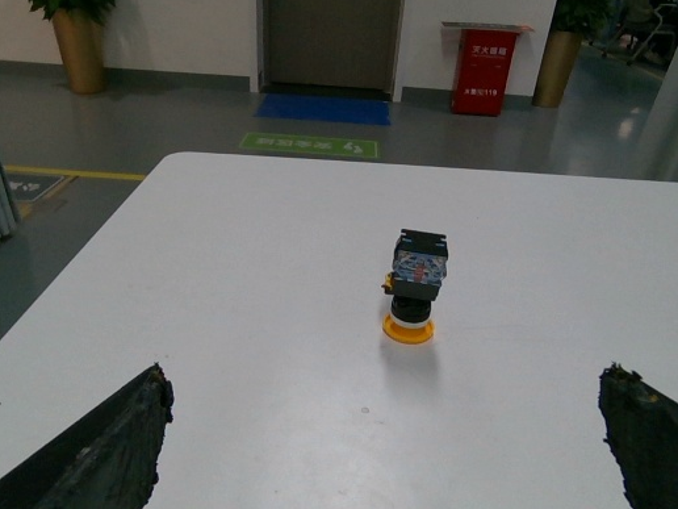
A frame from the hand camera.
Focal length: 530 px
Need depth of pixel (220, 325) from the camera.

Approximately 39.7 centimeters

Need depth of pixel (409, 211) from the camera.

Approximately 59.7 centimeters

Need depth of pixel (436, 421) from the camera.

Approximately 31.4 centimeters

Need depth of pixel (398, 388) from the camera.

Approximately 33.9 centimeters

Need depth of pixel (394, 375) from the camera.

Approximately 35.1 centimeters

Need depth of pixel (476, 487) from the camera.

Approximately 27.4 centimeters

